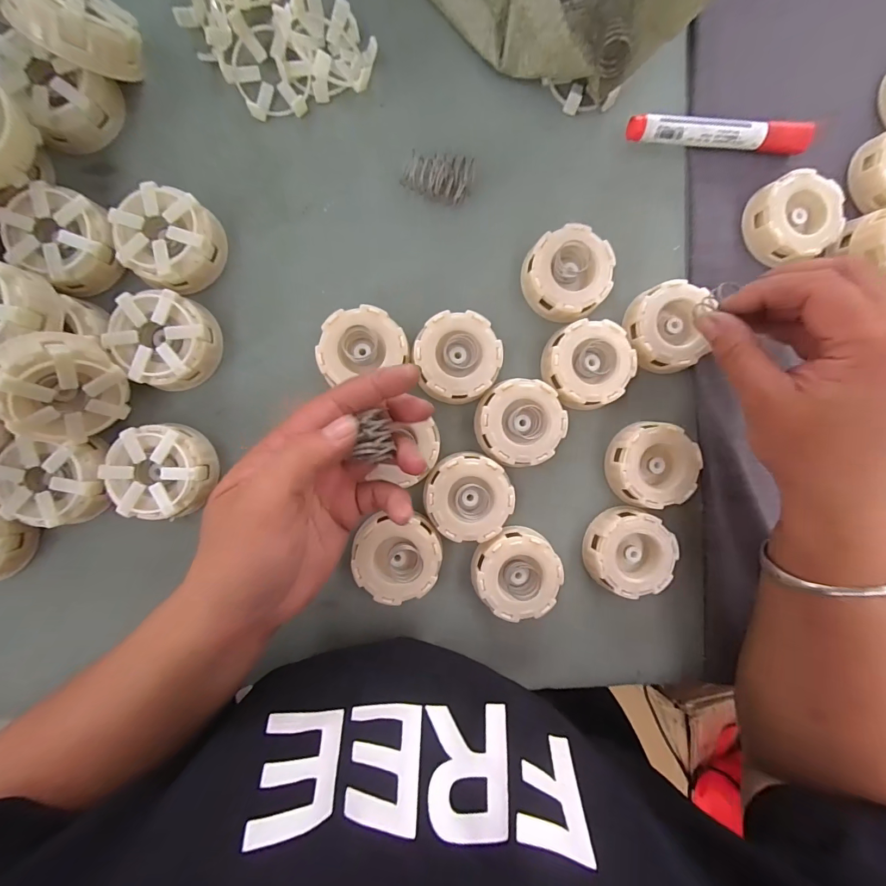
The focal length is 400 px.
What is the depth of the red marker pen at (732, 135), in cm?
28.4
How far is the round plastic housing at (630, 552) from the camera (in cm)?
29.1
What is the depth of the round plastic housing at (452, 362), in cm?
28.0
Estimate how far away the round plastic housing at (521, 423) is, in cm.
28.6
